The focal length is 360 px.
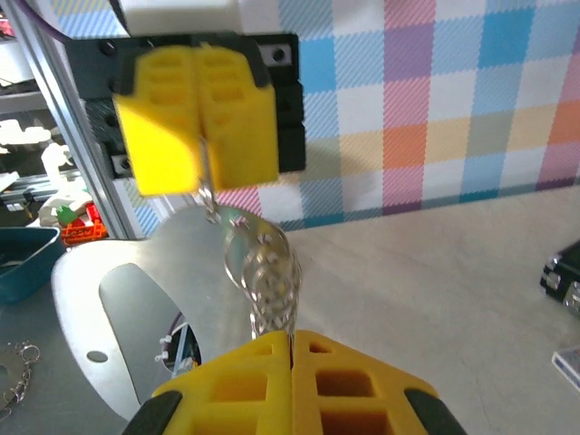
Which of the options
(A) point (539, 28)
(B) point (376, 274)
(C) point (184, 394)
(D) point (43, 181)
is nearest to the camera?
(C) point (184, 394)

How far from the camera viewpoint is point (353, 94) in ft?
2.132

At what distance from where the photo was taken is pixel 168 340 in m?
0.505

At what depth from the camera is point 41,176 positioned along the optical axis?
3.728 ft

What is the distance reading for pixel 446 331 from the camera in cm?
46.8

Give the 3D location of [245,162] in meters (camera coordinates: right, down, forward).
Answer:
(-0.012, -0.017, 0.106)

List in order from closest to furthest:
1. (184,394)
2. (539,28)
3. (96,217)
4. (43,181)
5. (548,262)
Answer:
(184,394) < (548,262) < (539,28) < (96,217) < (43,181)

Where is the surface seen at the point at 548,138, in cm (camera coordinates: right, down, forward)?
(54.6, -16.7, 73.2)

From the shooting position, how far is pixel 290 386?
65 mm

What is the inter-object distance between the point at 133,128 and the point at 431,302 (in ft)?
1.652

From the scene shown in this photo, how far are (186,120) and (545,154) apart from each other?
878mm

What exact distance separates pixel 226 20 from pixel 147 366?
45.8 centimetres

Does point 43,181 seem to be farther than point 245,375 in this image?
Yes

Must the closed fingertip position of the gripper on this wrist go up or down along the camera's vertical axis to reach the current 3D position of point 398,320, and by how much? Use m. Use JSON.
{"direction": "down", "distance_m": 0.106}

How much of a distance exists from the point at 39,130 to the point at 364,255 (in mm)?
995

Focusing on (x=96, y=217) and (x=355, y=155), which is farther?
(x=96, y=217)

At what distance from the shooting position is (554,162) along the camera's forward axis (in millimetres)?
763

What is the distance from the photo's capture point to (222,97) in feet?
0.376

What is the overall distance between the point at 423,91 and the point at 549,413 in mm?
527

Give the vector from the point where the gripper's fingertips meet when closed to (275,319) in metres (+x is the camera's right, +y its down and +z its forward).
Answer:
(-0.005, 0.001, 0.035)

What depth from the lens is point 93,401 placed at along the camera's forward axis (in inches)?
17.51

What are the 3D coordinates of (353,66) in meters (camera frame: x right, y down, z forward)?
(0.120, -0.268, 0.625)

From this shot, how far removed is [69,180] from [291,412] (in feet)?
4.053

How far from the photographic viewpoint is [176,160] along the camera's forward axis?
3.96 inches

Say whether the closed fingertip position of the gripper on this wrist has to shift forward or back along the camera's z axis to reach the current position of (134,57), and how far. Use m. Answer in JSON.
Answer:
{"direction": "forward", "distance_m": 0.033}

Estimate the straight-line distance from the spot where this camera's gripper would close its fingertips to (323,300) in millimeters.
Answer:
466

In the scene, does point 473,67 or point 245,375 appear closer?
point 245,375
